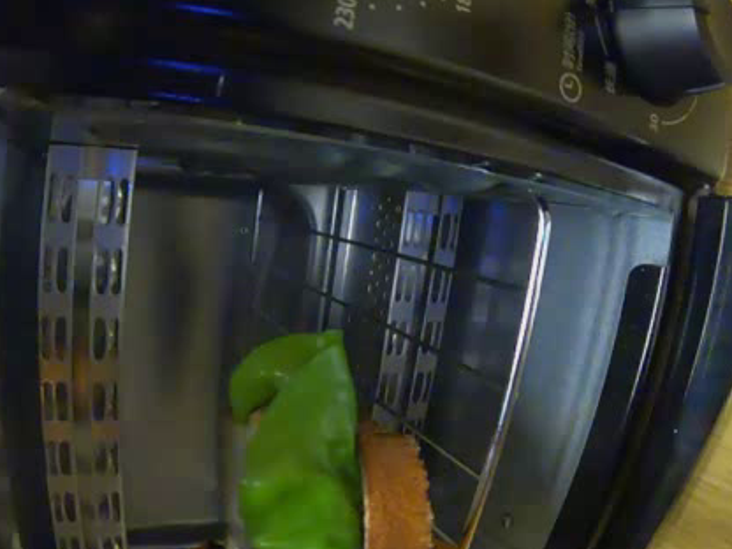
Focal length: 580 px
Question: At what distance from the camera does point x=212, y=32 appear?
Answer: 6.3cm

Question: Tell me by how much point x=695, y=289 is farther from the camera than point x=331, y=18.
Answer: 6.5cm

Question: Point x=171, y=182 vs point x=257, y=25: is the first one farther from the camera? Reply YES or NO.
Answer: YES

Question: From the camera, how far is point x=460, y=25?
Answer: 7.3cm

